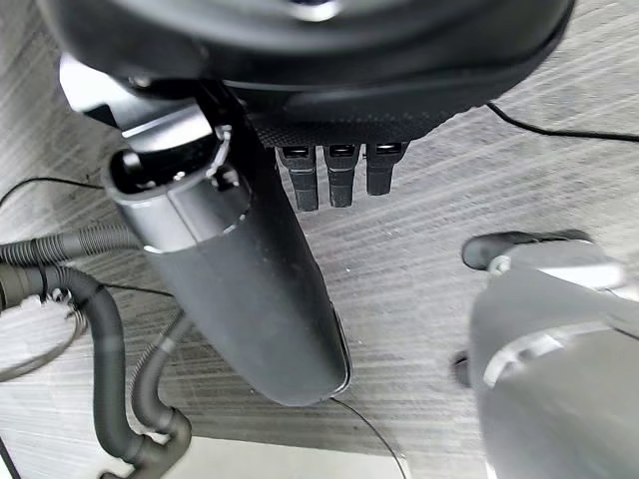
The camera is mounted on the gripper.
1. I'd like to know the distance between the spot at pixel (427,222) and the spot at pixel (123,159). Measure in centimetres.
61.3 cm
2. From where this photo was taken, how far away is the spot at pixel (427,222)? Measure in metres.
0.613 m
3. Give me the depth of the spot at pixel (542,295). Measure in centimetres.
24.5 cm
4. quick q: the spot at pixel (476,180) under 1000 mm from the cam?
Yes
